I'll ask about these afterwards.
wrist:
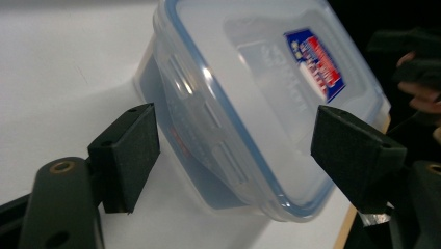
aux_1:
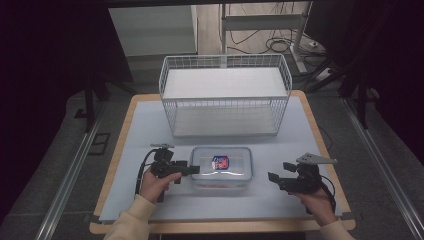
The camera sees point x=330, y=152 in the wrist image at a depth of 0.09 m.
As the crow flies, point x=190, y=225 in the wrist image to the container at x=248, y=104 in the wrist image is 0.08 m.
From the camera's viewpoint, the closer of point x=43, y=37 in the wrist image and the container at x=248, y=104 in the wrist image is the container at x=248, y=104 in the wrist image.
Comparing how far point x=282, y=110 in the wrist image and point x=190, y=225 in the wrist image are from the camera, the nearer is point x=282, y=110 in the wrist image.
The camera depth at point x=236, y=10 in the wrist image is 0.12 m.
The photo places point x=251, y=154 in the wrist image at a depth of 0.09 m.
